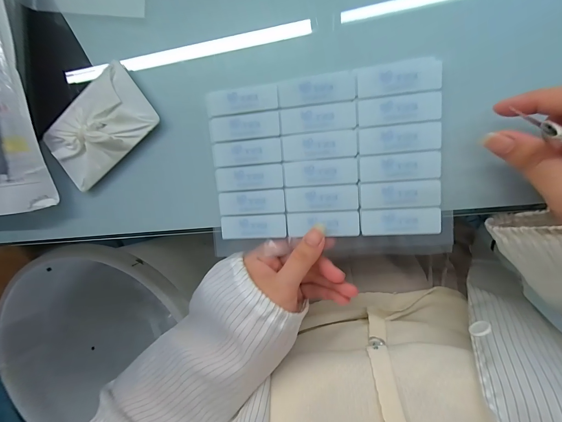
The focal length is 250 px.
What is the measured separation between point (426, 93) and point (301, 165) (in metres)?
0.108

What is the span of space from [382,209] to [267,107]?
12.7 centimetres

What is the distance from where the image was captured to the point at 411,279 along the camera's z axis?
302 mm

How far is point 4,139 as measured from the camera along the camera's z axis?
0.763 ft

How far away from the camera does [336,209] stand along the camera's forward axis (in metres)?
0.215

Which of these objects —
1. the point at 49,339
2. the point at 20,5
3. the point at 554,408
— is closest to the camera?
the point at 554,408

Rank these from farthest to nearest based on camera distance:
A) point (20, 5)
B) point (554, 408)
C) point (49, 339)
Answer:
point (49, 339)
point (20, 5)
point (554, 408)

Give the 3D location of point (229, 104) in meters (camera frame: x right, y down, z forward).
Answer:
(-0.044, -0.091, 0.216)

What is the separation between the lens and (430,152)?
197 mm

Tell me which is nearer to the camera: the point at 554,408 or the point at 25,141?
the point at 554,408

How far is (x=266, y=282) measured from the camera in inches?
8.12

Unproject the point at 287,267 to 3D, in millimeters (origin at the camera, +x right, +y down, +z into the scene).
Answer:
(5, 46, 209)

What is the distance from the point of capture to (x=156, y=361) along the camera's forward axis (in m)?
0.256

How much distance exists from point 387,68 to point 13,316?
2.631 ft

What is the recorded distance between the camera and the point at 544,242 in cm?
16.5

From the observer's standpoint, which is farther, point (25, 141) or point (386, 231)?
point (25, 141)

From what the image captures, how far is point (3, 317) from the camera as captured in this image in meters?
0.526

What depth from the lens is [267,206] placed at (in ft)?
0.738

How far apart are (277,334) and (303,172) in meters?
0.131

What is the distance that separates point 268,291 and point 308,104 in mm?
155

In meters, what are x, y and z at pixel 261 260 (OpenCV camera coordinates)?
(-0.018, 0.045, 0.228)

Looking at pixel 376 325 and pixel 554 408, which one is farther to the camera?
pixel 376 325

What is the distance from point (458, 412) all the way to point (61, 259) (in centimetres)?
77.7
